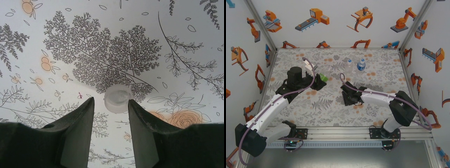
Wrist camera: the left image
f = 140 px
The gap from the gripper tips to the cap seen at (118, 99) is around 0.02 metres.
